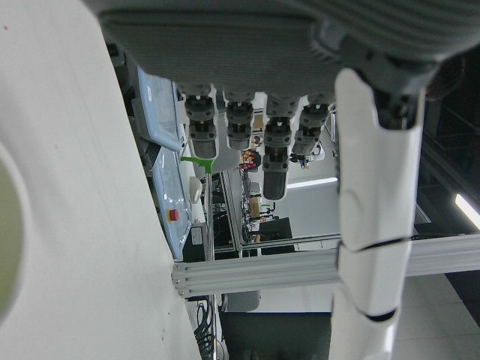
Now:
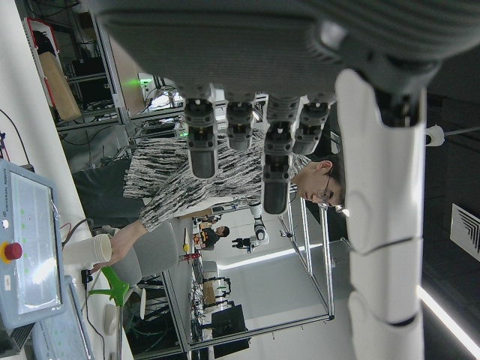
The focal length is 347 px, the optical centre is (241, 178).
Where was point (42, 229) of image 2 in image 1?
hidden
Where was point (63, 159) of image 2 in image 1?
hidden
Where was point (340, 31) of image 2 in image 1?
on the gripper
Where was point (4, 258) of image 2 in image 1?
hidden
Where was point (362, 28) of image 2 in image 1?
on the gripper
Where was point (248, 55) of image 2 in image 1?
on the gripper
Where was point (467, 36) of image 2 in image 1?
on the gripper
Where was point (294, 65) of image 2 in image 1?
on the gripper
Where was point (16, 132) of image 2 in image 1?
out of view
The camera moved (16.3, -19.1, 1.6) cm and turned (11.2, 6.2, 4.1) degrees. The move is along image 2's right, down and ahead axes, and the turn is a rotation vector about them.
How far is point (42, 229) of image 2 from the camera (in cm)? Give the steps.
In image 1: hidden, so can't triangulate
Depth by eye ≈ 73.6 cm
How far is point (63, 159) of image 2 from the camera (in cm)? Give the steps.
In image 1: hidden, so can't triangulate
Depth by eye ≈ 112.9 cm
